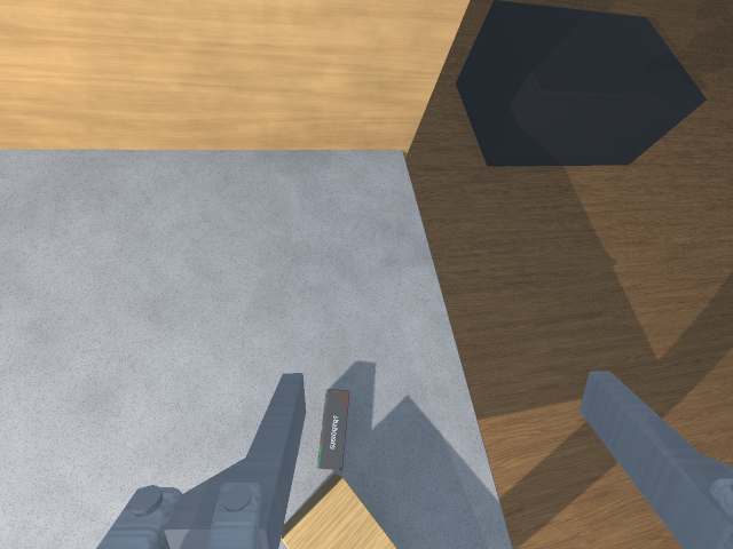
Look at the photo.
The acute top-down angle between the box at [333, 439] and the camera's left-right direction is 86 degrees.
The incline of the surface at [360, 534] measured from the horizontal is 0 degrees.
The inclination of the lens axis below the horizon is 62 degrees.
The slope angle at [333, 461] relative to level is 0 degrees.
